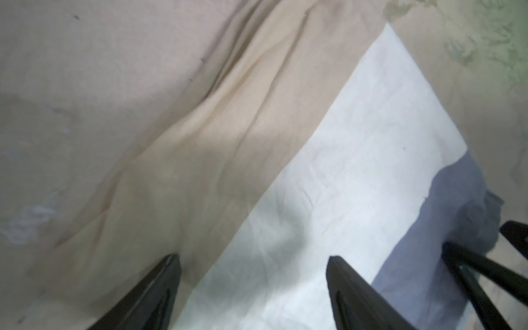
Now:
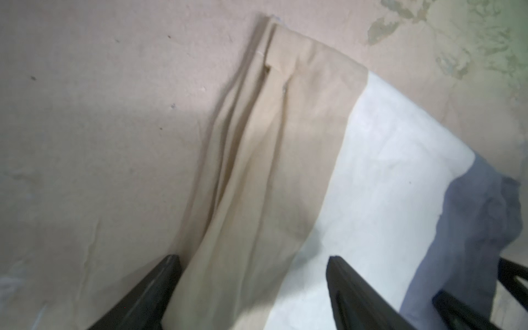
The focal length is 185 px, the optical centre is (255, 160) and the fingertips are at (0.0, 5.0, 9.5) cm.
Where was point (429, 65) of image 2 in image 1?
[437, 48]
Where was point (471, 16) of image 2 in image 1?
[477, 7]
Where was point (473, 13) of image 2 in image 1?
[479, 4]
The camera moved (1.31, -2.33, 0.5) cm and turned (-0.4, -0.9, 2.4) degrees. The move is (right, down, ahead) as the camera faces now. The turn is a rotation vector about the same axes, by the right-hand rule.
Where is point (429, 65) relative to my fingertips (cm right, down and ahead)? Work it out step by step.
Match in image 1: (437, 48)
Lens distortion: small
Without the rotation = (437, 48) rotated by (0.4, 0.9, -2.4) degrees = (439, 37)
Shift in y = 37 - 65 = -28 px
Pixels from centre = 37 - 160 = -123 px
Depth = (focal length * move down - pixels from centre * move ahead) / shift = (185 * (-2.33) - (-123) * 0.5) / (-28) = (-431.05 - (-61.5)) / (-28) = -369.55 / (-28) = 13.2 cm
Right of the camera: about 12.5 cm
Down from the camera: about -6.4 cm
Offset = (right, down, depth) - fingertips = (12.5, -6.4, 13.2) - (0.0, 5.0, 9.5) = (12.5, -11.4, 3.7) cm
Between the fingers? no
